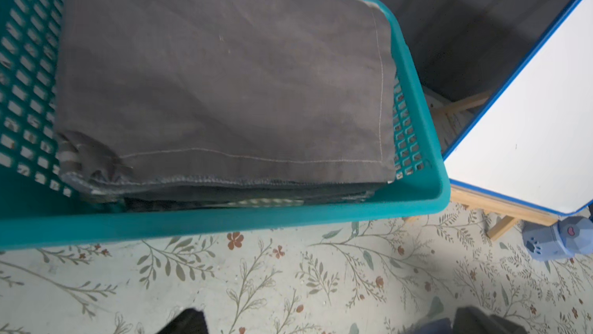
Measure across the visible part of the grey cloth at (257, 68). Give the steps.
Real size ≈ 26.7 cm
Endpoints: (57, 67), (394, 69)
Size in the image = √((394 - 57)² + (69 - 67)²) = 337 px
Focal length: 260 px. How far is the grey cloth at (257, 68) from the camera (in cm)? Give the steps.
Depth = focal length × real size / size in the image = 260 × 26.7 / 337 = 20.6 cm
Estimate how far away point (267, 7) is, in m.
0.244
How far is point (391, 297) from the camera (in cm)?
31.1
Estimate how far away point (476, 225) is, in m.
0.431
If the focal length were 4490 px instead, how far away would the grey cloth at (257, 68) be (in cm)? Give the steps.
Depth = focal length × real size / size in the image = 4490 × 26.7 / 337 = 355.7 cm
